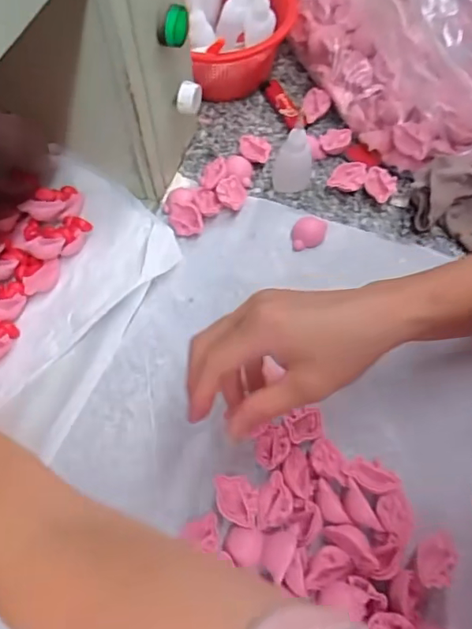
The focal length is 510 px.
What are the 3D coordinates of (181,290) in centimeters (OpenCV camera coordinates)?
(-4.7, -2.0, 44.0)

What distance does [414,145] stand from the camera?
483mm

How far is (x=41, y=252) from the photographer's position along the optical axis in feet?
1.329

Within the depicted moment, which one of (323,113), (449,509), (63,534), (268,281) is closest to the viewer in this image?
(63,534)

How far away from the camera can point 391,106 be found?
488 mm

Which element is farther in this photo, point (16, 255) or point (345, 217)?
point (345, 217)

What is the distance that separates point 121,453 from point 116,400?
41mm

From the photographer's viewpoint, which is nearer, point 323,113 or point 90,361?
point 90,361

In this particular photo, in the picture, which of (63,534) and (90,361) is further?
(90,361)

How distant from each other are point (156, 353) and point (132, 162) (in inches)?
6.26

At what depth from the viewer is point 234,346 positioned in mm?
288

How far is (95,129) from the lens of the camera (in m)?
0.408

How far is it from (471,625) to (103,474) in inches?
10.22

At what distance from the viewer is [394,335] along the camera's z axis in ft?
0.965

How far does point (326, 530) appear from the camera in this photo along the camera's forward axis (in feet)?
1.134

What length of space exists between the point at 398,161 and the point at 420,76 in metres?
0.074

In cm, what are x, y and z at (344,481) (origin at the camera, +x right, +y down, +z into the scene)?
(7.3, 11.3, 35.5)

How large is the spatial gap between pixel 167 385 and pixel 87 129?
8.59 inches

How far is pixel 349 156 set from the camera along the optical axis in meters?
0.509

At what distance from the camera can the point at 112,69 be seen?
0.347 metres

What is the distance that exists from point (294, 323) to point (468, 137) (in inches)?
11.94

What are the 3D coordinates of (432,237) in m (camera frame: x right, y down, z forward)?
(0.173, -0.068, 0.469)

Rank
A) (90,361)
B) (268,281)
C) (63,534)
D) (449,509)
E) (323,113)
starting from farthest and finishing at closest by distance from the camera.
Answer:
1. (323,113)
2. (268,281)
3. (90,361)
4. (449,509)
5. (63,534)
